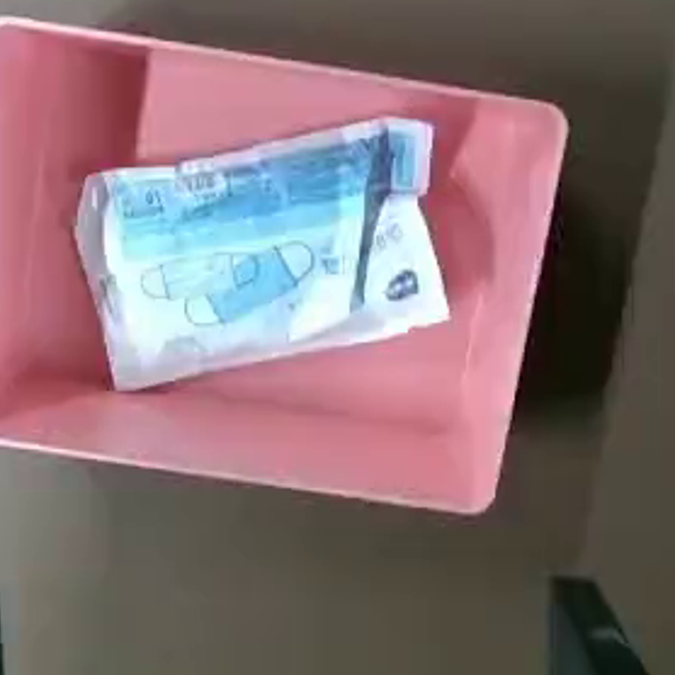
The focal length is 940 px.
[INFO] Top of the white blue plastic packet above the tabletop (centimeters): 4.1
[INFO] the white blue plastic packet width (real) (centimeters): 13.5
